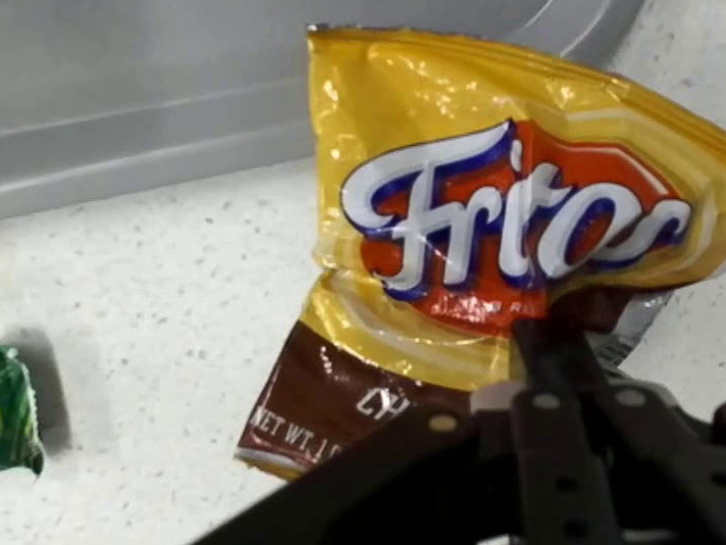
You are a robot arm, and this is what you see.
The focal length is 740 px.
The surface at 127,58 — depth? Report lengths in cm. 22.5 centimetres
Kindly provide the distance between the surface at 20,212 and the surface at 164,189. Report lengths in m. 0.043 metres
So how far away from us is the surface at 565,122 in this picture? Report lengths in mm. 143 millimetres
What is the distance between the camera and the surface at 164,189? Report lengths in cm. 24.6 centimetres
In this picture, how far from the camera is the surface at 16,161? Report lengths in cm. 22.3 centimetres
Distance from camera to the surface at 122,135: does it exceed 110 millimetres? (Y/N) Y
